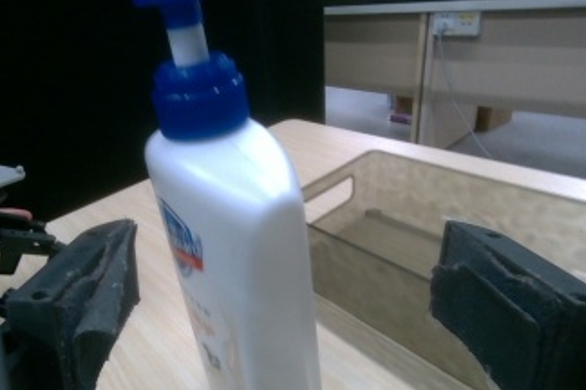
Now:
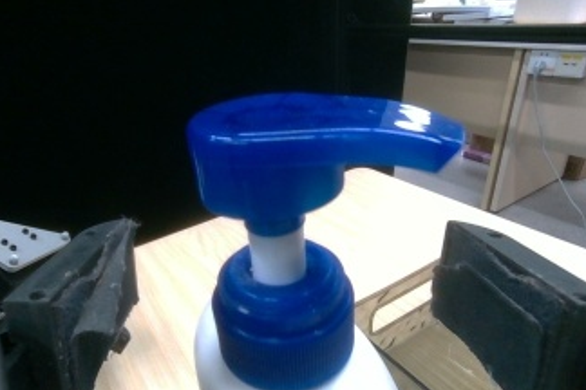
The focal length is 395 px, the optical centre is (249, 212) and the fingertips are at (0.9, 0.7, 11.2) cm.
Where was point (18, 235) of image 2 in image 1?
out of view
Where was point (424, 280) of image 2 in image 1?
[343, 178]
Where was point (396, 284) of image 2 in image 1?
[315, 182]
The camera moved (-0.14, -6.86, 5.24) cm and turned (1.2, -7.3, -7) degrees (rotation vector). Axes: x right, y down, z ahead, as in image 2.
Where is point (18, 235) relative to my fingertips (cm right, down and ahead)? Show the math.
Match in image 1: out of view, so can't triangulate
Depth by eye ≈ 28.8 cm
Right of the camera = (x − centre x) × depth / focal length = (18 − 249) × 28.8 / 395 = -16.8 cm
Down from the camera = (y − centre y) × depth / focal length = (235 − 212) × 28.8 / 395 = 1.7 cm
From the fingertips = (right, down, depth) − fingertips = (-16.8, 1.7, 28.8) − (0.9, 0.7, 11.2) = (-17.7, 1.0, 17.6) cm
Is that point where the fingertips would close? no
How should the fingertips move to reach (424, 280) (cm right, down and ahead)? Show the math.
Match in image 1: (343, 178)
Lens distortion: small
With the camera's turn undone = (343, 178) rotated by (-1.2, 7.3, 7) degrees = (401, 200)
Parallax in y = 200 − 280 = -80 px
Pixels from centre = 200 − 212 = -12 px
Depth = (focal length × move down − pixels from centre × move ahead) / parallax = (395 × (-6.86) − (-12) × 5.24) / (-80) = (-2709.7 − (-62.88)) / (-80) = -2646.82 / (-80) = 33.1 cm
Right of the camera = (x − centre x) × depth / focal length = (424 − 249) × 33.1 / 395 = 14.7 cm
Down from the camera = (y − centre y) × depth / focal length = (280 − 212) × 33.1 / 395 = 5.7 cm
From the fingertips = (right, down, depth) − fingertips = (14.7, 5.7, 33.1) − (0.9, 0.7, 11.2) = (13.8, 5.0, 21.9) cm
Is that point where the fingertips would close? no
